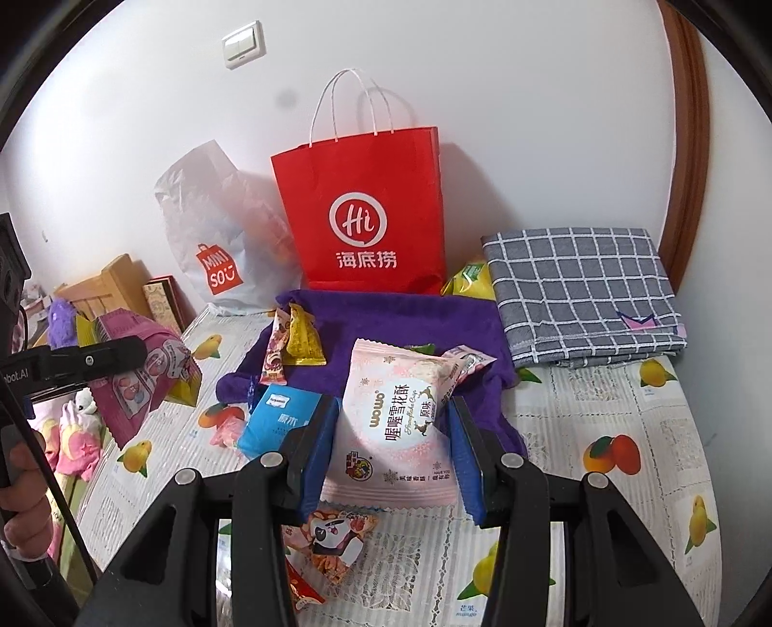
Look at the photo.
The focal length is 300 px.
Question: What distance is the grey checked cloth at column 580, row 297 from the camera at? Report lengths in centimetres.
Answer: Roughly 38 centimetres.

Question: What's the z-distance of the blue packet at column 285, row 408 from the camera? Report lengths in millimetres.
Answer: Roughly 280 millimetres.

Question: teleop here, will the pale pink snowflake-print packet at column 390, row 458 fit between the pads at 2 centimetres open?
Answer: No.

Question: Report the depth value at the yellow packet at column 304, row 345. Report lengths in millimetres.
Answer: Roughly 394 millimetres.

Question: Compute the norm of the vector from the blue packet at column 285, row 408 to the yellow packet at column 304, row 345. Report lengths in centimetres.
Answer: Roughly 13 centimetres.

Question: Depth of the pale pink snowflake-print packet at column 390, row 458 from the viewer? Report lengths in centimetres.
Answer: Roughly 10 centimetres.

